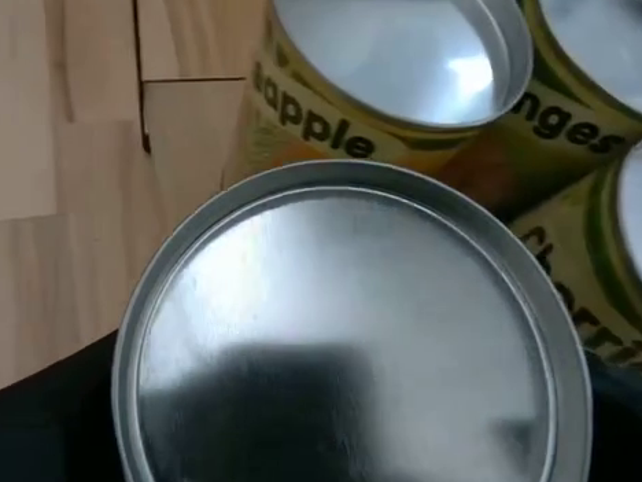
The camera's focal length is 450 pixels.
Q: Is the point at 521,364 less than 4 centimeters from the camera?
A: no
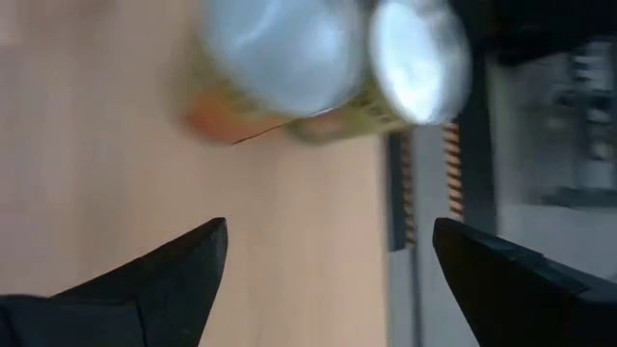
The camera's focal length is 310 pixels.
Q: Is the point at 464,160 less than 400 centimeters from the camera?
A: yes
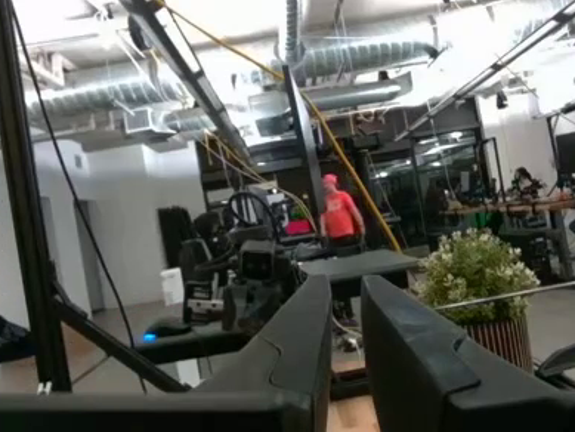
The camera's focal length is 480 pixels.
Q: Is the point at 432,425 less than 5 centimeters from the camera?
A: no
